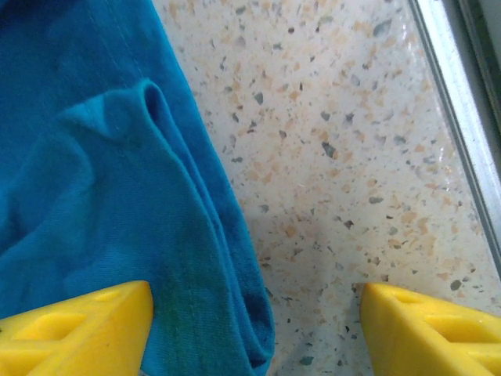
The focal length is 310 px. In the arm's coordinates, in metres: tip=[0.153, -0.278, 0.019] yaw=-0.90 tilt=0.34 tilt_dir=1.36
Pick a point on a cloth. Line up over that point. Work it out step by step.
Cloth: at (117, 195)
Going straight down, the gripper lands at: (254, 299)
Error right in the picture ≈ -0.038 m
Error up in the picture ≈ 0.033 m
Picture right, in the arm's axes = (cos(yaw), sin(yaw)) = (cos(-0.90), sin(-0.90)) = (0.622, -0.783)
Picture up, in the arm's axes = (-sin(yaw), cos(yaw)) = (0.783, 0.622)
Move = error right × picture right + error up × picture up = -0.038 × (0.622, -0.783) + 0.033 × (0.783, 0.622) = (0.002, 0.050) m
Target = tip + move = (0.153, -0.278) + (0.002, 0.050) = (0.155, -0.228) m
Distance to move = √(0.002² + 0.050²) = 0.050 m
Already lined up (within 0.02 m)? 0.050 ≥ 0.02, so no
